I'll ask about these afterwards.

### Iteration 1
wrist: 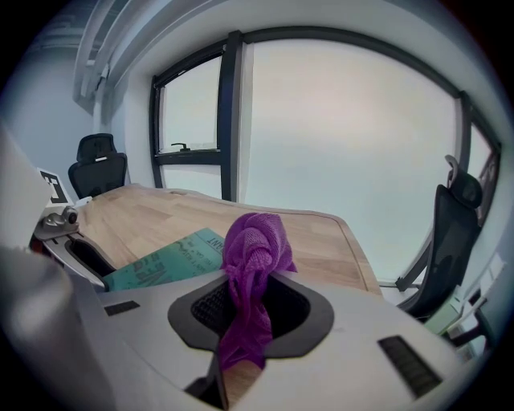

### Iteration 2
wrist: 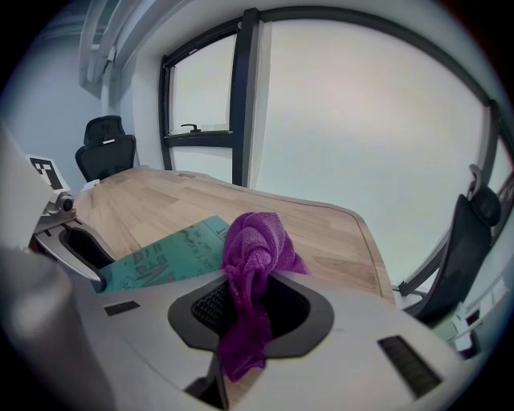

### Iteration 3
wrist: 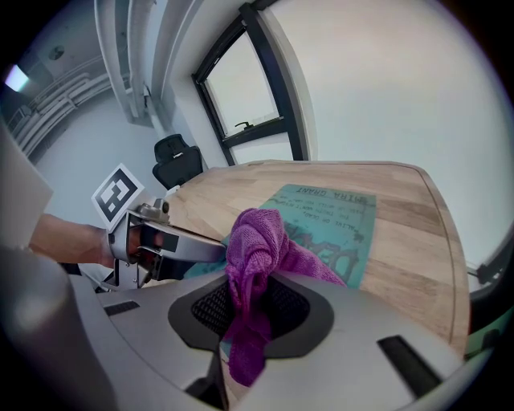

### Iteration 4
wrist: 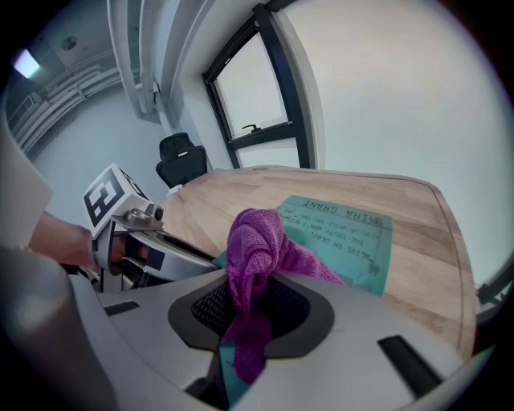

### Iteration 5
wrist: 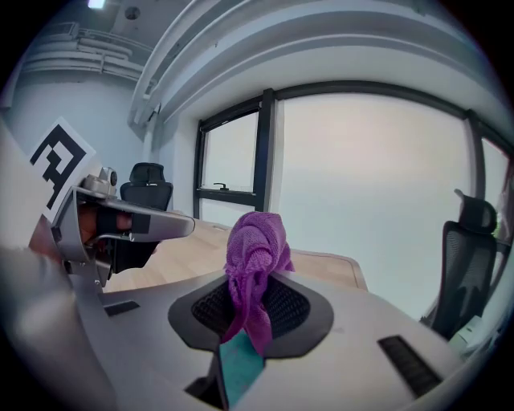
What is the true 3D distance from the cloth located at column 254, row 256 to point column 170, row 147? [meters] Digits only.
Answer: 1.567
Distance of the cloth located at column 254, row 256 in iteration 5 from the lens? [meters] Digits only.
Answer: 0.087
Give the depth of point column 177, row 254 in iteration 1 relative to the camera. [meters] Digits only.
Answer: 0.157
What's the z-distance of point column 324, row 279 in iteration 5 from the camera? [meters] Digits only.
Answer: 0.290
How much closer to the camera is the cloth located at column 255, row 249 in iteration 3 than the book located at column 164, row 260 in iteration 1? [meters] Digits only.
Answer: 0.051
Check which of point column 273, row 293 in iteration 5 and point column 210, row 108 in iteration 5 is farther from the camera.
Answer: point column 210, row 108 in iteration 5
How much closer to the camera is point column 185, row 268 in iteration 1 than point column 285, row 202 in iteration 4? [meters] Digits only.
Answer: 0.077
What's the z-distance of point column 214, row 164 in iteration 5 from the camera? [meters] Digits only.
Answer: 1.224
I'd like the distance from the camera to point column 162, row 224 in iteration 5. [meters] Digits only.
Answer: 0.097
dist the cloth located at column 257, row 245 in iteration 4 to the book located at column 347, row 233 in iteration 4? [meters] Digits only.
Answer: 0.111
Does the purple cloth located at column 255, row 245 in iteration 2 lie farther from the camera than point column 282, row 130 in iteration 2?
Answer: No
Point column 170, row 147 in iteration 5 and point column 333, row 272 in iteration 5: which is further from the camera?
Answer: point column 170, row 147 in iteration 5
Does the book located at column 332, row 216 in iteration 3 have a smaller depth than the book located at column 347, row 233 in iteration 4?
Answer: No
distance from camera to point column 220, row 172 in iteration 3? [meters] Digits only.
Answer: 0.742
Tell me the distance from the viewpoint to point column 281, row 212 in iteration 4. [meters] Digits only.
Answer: 0.196
